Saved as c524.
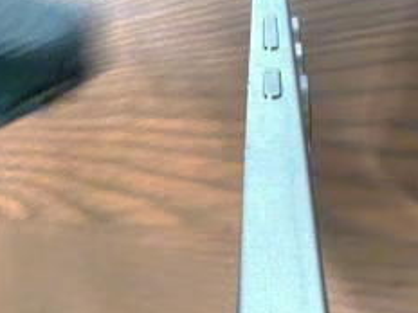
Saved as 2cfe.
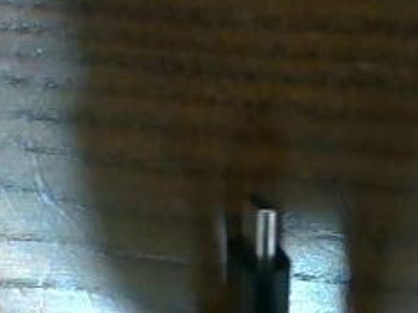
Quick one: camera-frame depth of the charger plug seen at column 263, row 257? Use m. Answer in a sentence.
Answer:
The range from the camera to the charger plug seen at column 263, row 257 is 0.081 metres.
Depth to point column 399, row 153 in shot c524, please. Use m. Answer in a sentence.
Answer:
Along the camera's viewing axis, point column 399, row 153 in shot c524 is 0.223 metres out.
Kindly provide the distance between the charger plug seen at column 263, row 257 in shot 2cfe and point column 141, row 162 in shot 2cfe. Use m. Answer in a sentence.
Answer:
The real-world distance between the charger plug seen at column 263, row 257 in shot 2cfe and point column 141, row 162 in shot 2cfe is approximately 0.021 metres.
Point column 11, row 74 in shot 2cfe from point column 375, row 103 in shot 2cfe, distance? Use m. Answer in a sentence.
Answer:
Taking depth into account, point column 11, row 74 in shot 2cfe and point column 375, row 103 in shot 2cfe are 0.044 metres apart.
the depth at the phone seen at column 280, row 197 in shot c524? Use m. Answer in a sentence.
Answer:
Along the camera's viewing axis, the phone seen at column 280, row 197 in shot c524 is 0.107 metres out.
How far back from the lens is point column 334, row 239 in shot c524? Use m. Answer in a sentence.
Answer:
Point column 334, row 239 in shot c524 appears at a camera distance of 0.231 metres.
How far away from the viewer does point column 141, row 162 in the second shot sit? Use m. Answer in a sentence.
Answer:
The z-distance from the camera to point column 141, row 162 in the second shot is 0.077 metres.
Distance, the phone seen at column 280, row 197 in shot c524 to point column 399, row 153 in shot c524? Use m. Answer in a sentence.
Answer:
A straight line from the phone seen at column 280, row 197 in shot c524 to point column 399, row 153 in shot c524 would be 0.131 metres long.
